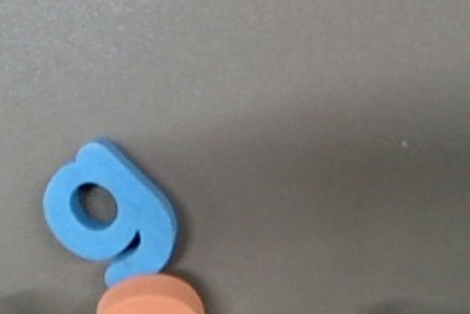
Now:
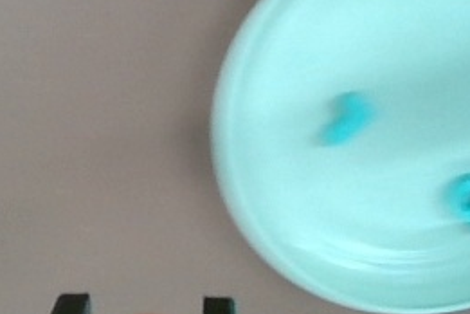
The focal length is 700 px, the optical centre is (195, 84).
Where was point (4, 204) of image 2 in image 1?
out of view
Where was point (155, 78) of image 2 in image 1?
out of view
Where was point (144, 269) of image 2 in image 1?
out of view
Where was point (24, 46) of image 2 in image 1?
out of view
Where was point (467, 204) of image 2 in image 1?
out of view
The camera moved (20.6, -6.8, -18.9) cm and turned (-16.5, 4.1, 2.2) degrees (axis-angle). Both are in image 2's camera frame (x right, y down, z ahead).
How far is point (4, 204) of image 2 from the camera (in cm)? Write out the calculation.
In image 1: out of view, so can't triangulate
Depth: about 36.0 cm
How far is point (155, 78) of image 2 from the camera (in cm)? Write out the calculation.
In image 1: out of view, so can't triangulate
Depth: about 33.8 cm
